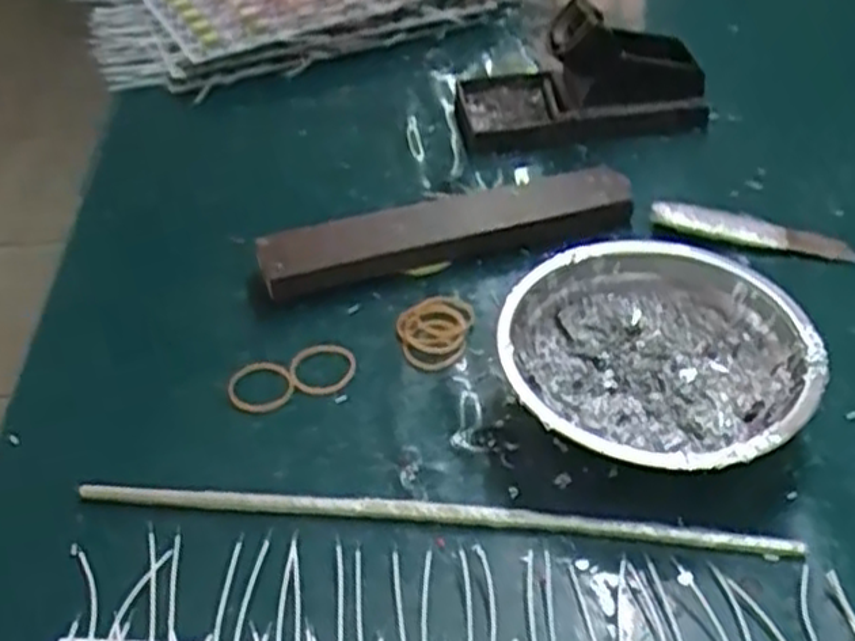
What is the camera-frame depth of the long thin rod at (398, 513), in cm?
35.1
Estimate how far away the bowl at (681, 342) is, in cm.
38.1
